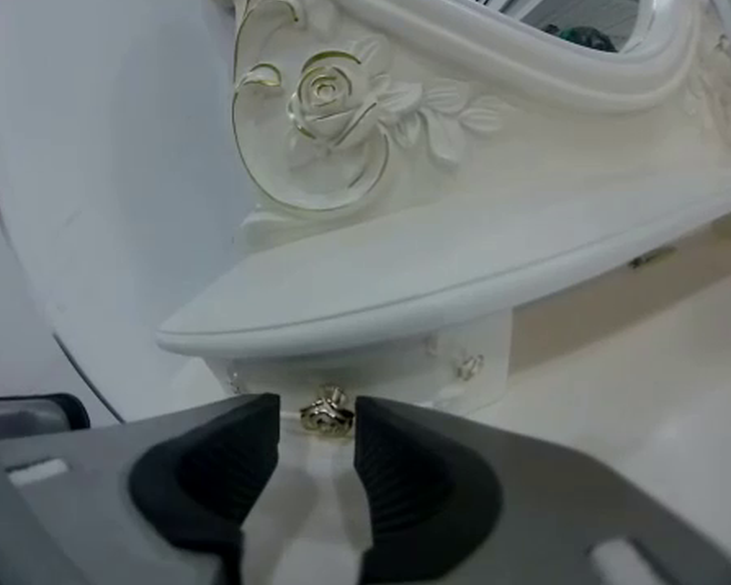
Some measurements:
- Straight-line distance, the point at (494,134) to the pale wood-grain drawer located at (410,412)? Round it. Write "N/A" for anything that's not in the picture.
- N/A
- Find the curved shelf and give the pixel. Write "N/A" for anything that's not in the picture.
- (493,268)
